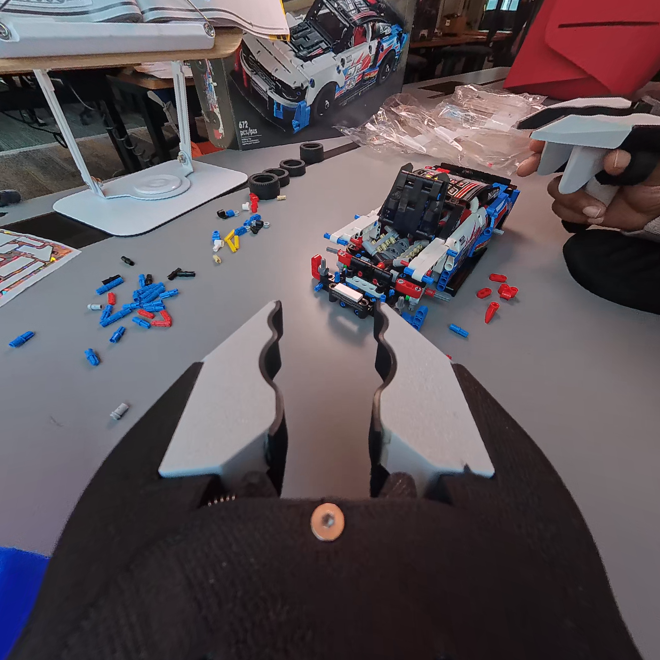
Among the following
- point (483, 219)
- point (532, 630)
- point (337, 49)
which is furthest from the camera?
point (337, 49)

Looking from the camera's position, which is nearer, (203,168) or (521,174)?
(521,174)

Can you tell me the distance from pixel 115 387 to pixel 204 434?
176 mm

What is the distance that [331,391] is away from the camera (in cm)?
20.0

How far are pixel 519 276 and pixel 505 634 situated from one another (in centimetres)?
32.6

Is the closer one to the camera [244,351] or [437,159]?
[244,351]

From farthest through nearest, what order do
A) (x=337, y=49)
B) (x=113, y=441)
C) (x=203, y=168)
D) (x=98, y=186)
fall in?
(x=337, y=49) > (x=203, y=168) > (x=98, y=186) > (x=113, y=441)

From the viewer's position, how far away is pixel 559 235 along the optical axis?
35.3 centimetres

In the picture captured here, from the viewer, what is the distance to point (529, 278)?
0.293 m

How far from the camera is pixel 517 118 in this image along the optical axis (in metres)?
0.463

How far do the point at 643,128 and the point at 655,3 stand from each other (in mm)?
798

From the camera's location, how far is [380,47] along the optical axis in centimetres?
54.1

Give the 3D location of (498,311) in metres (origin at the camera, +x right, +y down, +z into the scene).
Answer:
(0.155, -0.017, 0.258)

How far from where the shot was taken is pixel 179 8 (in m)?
0.294

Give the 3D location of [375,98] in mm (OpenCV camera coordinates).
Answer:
(97, -496, 601)

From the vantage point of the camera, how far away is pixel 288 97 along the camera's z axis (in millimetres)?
521

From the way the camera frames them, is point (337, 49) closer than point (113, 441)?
No

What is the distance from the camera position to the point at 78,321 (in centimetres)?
23.7

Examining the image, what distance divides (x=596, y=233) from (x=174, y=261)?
474 mm

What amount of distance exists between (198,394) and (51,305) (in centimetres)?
27.2

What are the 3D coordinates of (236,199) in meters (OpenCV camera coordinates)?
(-0.135, -0.188, 0.403)

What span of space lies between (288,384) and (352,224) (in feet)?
0.521

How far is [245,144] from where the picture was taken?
0.539 meters
